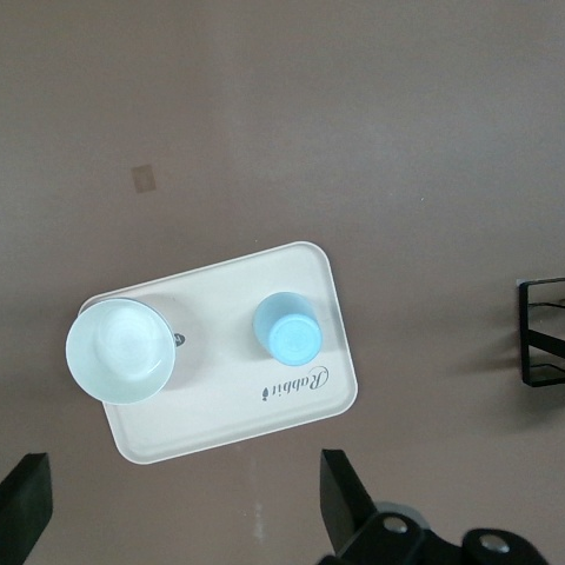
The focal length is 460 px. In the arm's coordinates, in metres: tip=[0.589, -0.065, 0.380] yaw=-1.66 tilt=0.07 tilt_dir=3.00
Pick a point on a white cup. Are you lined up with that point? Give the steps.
White cup: at (120, 340)
Spot straight below the gripper: (209, 288)
Error right in the image ≈ -0.105 m
Error up in the image ≈ -0.058 m
Image right, in the arm's axes = (cos(yaw), sin(yaw)) = (cos(-1.66), sin(-1.66)) = (-0.089, -0.996)
Image up, in the arm's axes = (-sin(yaw), cos(yaw)) = (0.996, -0.089)
Move = error right × image right + error up × image up = -0.105 × (-0.089, -0.996) + (-0.058) × (0.996, -0.089) = (-0.048, 0.110) m
Target = tip + move = (0.589, -0.065) + (-0.048, 0.110) = (0.541, 0.045) m
Distance to move = √((-0.048)² + 0.110²) = 0.120 m
Lined up (within 0.02 m)? 0.120 ≥ 0.02, so no
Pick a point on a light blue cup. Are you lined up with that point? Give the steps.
Light blue cup: at (285, 323)
Spot straight below the gripper: (209, 288)
Error right in the image ≈ 0.078 m
Error up in the image ≈ -0.022 m
Image right, in the arm's axes = (cos(yaw), sin(yaw)) = (cos(-1.66), sin(-1.66)) = (-0.089, -0.996)
Image up, in the arm's axes = (-sin(yaw), cos(yaw)) = (0.996, -0.089)
Move = error right × image right + error up × image up = 0.078 × (-0.089, -0.996) + (-0.022) × (0.996, -0.089) = (-0.029, -0.076) m
Target = tip + move = (0.589, -0.065) + (-0.029, -0.076) = (0.560, -0.141) m
Distance to move = √((-0.029)² + (-0.076)²) = 0.081 m
Lined up (within 0.02 m)? 0.081 ≥ 0.02, so no
